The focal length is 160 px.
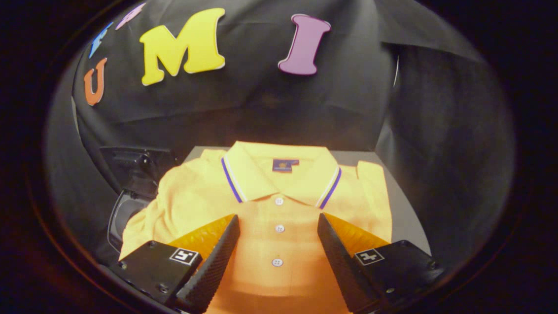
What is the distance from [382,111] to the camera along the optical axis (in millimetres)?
503

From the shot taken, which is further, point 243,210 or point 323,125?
point 323,125

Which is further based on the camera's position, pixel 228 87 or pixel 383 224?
pixel 228 87

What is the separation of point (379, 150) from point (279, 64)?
56.0 cm

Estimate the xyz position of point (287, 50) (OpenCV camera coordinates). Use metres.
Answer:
(0.025, -0.408, 0.412)

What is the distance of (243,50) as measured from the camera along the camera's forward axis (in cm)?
39.8

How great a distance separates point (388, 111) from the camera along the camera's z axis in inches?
19.49

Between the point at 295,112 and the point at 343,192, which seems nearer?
the point at 343,192

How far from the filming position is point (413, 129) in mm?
400

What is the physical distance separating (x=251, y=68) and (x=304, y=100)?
239mm

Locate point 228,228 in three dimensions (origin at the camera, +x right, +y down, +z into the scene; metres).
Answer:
(-0.041, 0.067, 0.112)

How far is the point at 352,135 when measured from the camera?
61.1cm

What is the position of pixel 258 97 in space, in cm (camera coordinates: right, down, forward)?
(-7.5, -24.7, 54.0)

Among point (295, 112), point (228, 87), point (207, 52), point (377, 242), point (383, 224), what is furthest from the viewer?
point (295, 112)

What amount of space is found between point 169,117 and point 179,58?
285 mm

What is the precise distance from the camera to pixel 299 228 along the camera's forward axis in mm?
137

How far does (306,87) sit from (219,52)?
0.347 metres

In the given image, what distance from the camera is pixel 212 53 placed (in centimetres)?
37.7

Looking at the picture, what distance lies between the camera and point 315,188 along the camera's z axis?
0.580ft

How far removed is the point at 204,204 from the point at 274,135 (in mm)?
538

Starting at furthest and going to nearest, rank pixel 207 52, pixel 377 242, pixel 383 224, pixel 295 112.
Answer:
1. pixel 295 112
2. pixel 207 52
3. pixel 383 224
4. pixel 377 242

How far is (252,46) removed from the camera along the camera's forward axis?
1.278 ft

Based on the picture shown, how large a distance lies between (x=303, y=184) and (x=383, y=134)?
56.6 cm
